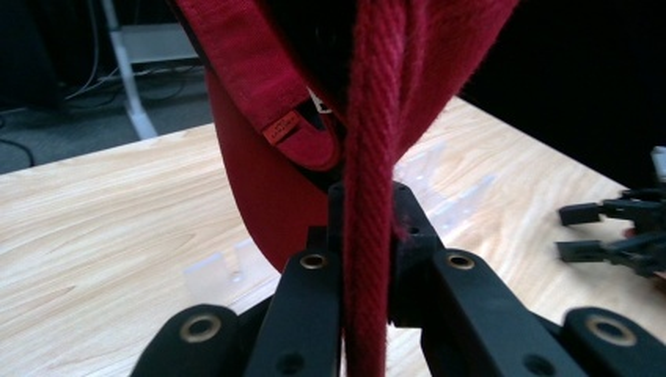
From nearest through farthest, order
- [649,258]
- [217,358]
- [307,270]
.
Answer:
[217,358]
[307,270]
[649,258]

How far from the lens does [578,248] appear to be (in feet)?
1.423

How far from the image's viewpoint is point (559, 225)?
520 millimetres

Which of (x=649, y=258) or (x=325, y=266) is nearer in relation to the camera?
(x=325, y=266)

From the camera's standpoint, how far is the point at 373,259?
0.064 m

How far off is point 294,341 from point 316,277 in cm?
1.8

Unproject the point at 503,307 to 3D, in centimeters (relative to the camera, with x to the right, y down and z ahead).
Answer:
(3.1, 2.1, 6.1)

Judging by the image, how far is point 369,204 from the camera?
0.204 ft

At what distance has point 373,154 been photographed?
0.060 metres

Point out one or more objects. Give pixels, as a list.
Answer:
- cap [259, 189]

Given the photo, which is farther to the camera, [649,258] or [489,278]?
[649,258]

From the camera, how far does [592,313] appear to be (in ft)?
0.199

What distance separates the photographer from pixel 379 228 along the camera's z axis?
0.207 feet

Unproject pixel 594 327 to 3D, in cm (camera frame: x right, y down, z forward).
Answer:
(4.5, 2.4, 5.8)

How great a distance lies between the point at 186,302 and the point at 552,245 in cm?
48.7

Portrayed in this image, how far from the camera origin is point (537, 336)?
0.054 meters
